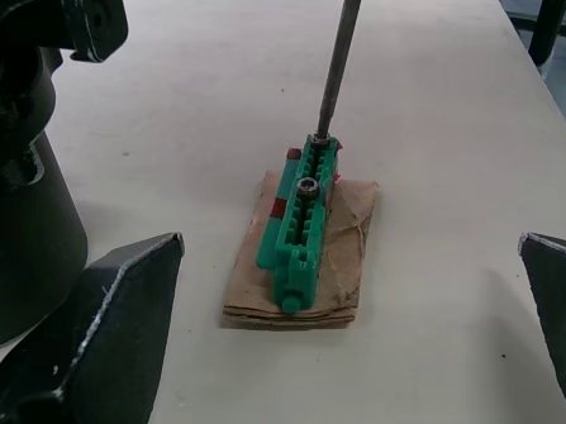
nearer the camera? the surface at (95, 347) or the green screw holder located at (300, 222)
Answer in a sentence.
I'd say the surface at (95, 347).

What's the range from the camera to the surface at (470, 306), in centimetres? Answer in a sentence.
I'd say 10.6 centimeters.

is the surface at (106, 1) behind the surface at (485, 208) depth-wise
(yes/no)
no

How far does the green screw holder located at (300, 222) sit from the surface at (485, 208), in centimetres? Tell me briefly.
About 5.5 centimeters apart.

More than 20 centimeters between the camera and the surface at (323, 355)? (yes/no)
no

What's the depth to the surface at (144, 120), in centimetres? Answer in a sentence.
It's 16.1 centimeters away.

What is the direct line distance between the surface at (144, 120) and the surface at (95, 347), in centimetres? Tell me briefly.
Around 10.9 centimeters.

